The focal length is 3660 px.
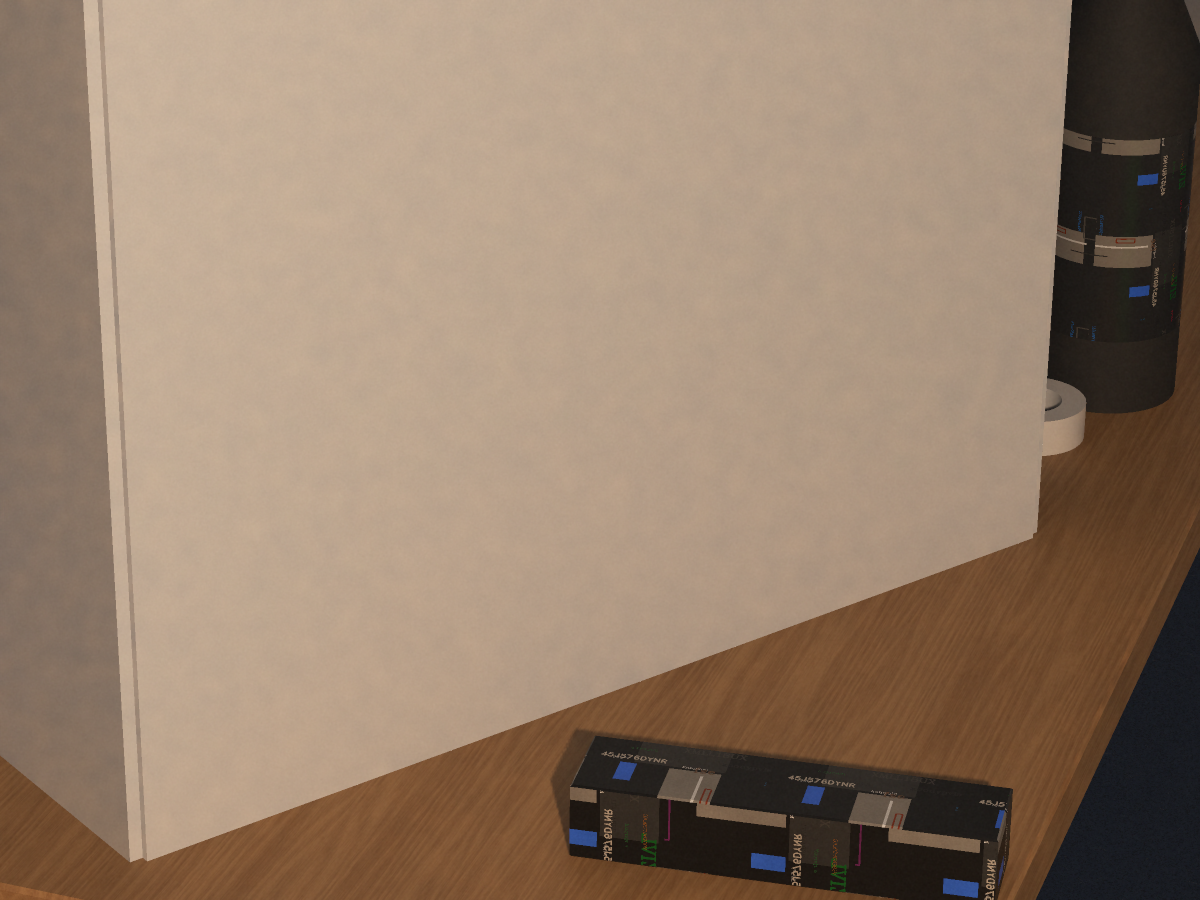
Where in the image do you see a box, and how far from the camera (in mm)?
[789,822], 1461 mm

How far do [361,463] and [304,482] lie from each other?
28mm

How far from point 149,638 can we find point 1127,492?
0.57m

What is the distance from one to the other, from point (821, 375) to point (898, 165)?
99mm

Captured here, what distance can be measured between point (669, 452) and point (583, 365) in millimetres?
72

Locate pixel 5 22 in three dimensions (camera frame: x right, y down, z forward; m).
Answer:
(-0.225, -0.162, 1.384)

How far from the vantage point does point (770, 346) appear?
160.4cm

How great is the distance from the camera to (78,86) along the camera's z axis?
1.35 metres

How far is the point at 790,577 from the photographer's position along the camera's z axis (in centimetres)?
166.3

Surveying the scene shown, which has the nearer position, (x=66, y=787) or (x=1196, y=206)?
(x=66, y=787)

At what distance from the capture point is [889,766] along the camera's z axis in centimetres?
156.0

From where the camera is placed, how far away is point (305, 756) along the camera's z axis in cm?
151.9

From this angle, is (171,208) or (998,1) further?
(998,1)

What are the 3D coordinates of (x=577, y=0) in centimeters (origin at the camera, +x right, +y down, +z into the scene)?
(-0.9, -18.0, 146.8)

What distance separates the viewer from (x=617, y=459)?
5.152 ft

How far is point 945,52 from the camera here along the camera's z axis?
1.61 metres

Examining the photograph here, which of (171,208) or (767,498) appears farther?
(767,498)

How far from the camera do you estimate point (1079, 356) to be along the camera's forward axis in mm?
1881
